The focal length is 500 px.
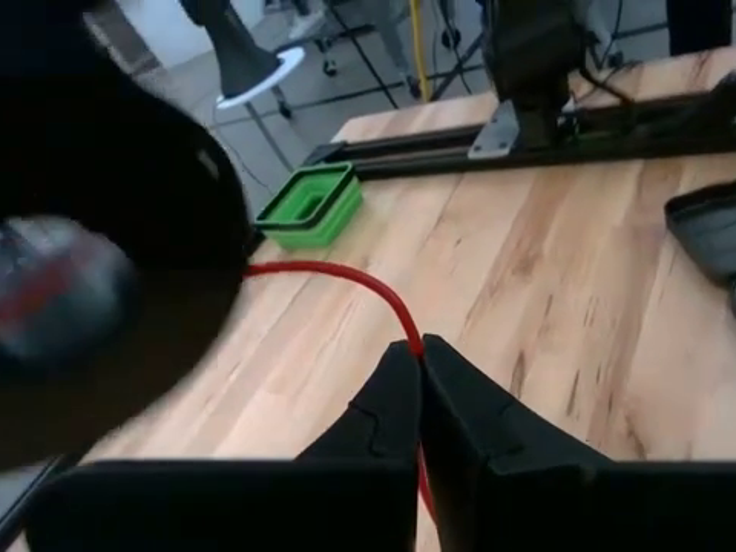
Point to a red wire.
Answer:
(365, 281)

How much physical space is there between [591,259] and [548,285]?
0.041 metres

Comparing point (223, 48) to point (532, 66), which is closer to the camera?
point (532, 66)

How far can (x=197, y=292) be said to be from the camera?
8.3 centimetres

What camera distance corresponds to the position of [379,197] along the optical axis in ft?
2.126

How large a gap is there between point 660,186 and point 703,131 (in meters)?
0.059

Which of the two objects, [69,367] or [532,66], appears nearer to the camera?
[69,367]

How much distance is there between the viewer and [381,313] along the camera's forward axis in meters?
0.485

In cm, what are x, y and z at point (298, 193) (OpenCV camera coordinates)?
(-9.8, -11.5, 69.9)

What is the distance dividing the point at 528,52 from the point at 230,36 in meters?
1.723

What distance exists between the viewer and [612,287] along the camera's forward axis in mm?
382

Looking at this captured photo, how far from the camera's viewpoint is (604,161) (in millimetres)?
489

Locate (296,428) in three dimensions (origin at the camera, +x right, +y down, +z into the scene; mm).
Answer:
(-62, 132, 429)

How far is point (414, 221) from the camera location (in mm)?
572

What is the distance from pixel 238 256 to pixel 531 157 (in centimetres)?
50.0

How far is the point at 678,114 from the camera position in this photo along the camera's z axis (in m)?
0.446

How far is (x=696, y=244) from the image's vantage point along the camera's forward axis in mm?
363
